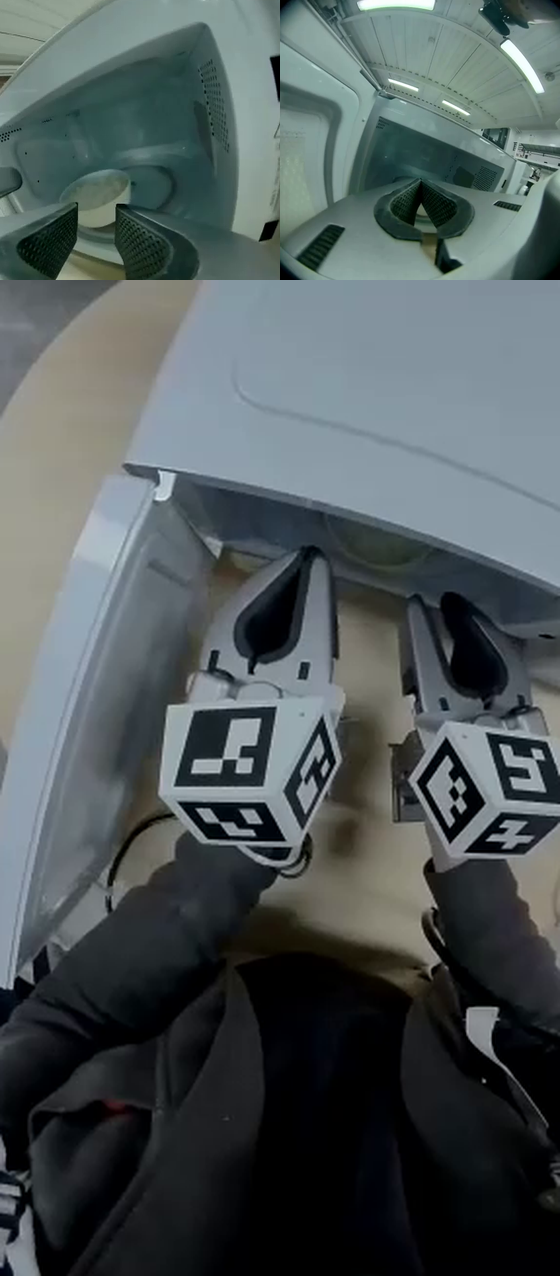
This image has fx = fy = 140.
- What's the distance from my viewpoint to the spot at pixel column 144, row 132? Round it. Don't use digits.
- thirty-seven centimetres
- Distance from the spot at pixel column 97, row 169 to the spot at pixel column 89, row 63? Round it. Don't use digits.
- thirty-two centimetres
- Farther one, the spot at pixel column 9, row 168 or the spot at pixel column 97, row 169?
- the spot at pixel column 97, row 169
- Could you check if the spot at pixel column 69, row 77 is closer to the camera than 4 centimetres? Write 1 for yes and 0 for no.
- 0
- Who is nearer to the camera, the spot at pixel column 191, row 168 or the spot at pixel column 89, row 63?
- the spot at pixel column 89, row 63
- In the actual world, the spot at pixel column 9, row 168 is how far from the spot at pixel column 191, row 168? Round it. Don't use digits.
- twenty-eight centimetres
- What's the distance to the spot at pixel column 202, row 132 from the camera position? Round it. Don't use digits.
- twenty-two centimetres
